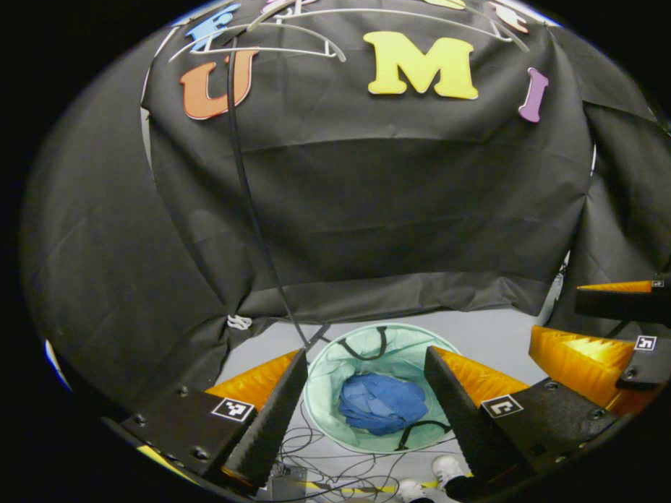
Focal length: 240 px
[request] Where in the image do you see a grey floor, and how far from the camera (in cm)?
[reply] (498, 329), 87.6 centimetres
[request] Find the black cloth wall and give the pixel.
[reply] (375, 199)
[request] Which is nearer to us in this shot, the spot at (506, 337) or the spot at (523, 234)?
[reply] The spot at (523, 234).
[request] Give me the direct distance from the spot at (278, 346) to the spot at (495, 151). Answer in cm.
[reply] 122.9 centimetres.
